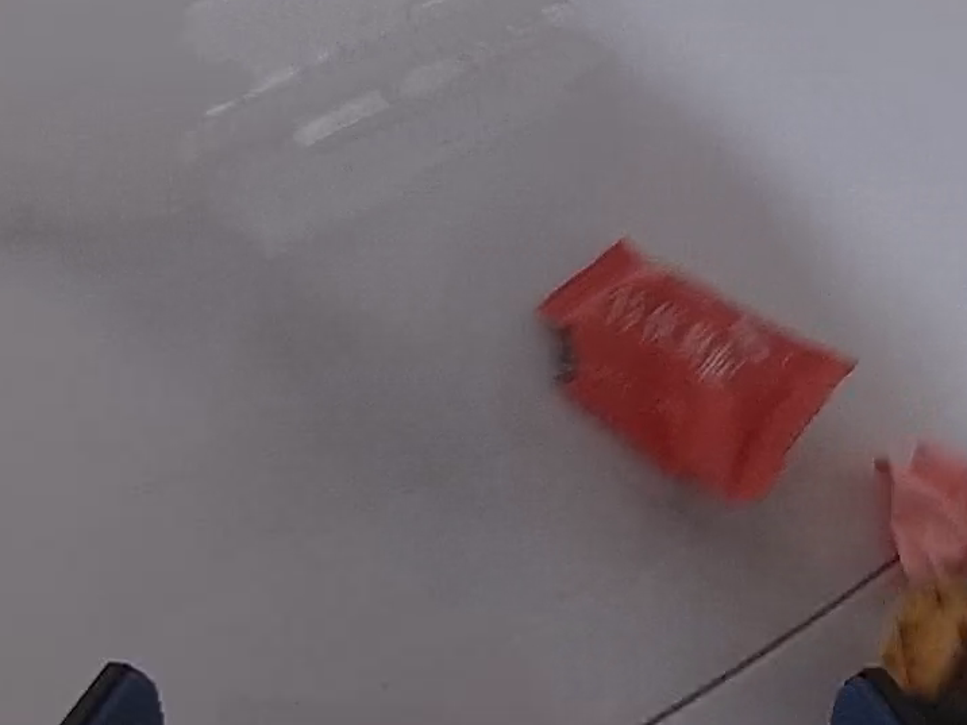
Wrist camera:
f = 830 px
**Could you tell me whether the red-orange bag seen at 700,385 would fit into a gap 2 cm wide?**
No

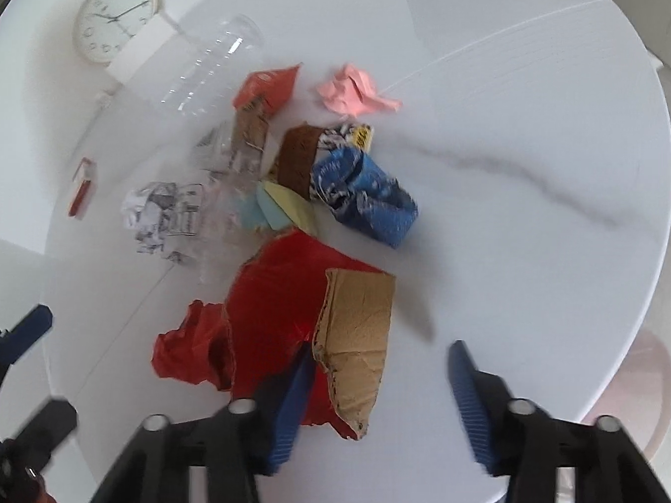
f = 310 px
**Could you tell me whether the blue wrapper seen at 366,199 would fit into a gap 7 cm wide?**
Yes

